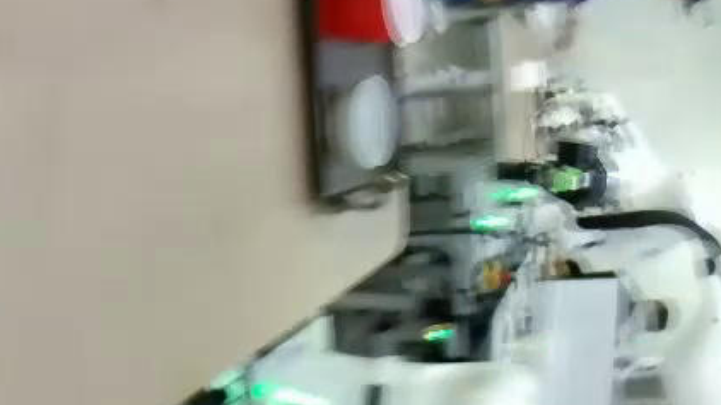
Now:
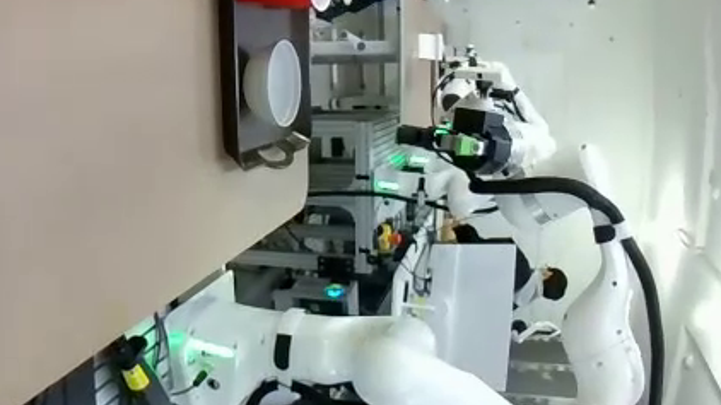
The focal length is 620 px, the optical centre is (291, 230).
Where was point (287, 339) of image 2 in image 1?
[378, 388]
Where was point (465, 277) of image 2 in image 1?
[566, 315]
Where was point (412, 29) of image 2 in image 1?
[513, 59]
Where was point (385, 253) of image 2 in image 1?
[483, 293]
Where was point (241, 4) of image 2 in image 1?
[325, 41]
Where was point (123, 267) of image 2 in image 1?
[202, 320]
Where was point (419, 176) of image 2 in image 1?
[518, 212]
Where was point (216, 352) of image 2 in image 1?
[305, 403]
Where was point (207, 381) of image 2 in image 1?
out of view
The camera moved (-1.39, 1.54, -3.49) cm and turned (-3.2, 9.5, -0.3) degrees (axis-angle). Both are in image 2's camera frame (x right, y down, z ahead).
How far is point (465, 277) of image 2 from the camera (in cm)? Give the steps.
Match in image 1: (566, 315)
Lens distortion: too large to triangulate
Depth by eye ≈ 256.3 cm
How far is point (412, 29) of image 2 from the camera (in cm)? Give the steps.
Match in image 1: (513, 59)
Lens distortion: too large to triangulate
Depth by eye ≈ 221.7 cm
